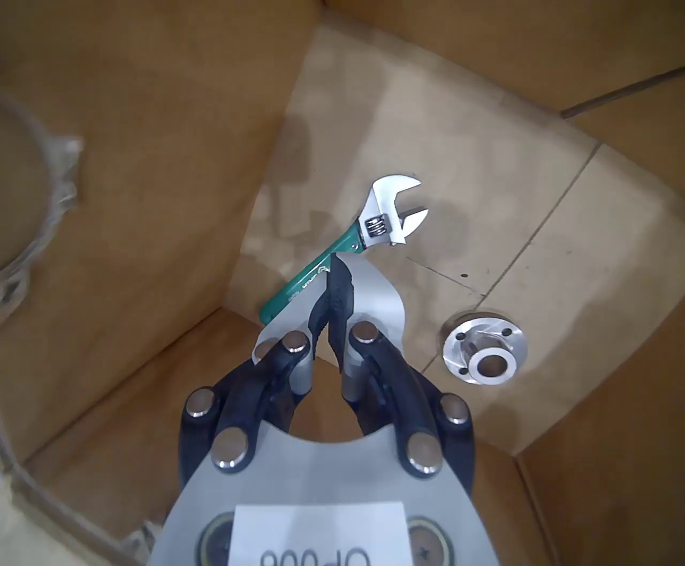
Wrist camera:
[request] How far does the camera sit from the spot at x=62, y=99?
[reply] 5.6 cm from the camera.
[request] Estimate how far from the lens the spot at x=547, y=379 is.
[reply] The camera is 18.4 cm from the spot at x=547, y=379.
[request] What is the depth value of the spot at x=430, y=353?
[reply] Around 19.9 cm.
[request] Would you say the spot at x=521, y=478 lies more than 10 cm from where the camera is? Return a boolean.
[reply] true
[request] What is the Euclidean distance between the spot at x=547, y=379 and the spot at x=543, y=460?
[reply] The distance is about 7.0 cm.
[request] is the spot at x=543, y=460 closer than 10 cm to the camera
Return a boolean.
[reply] false
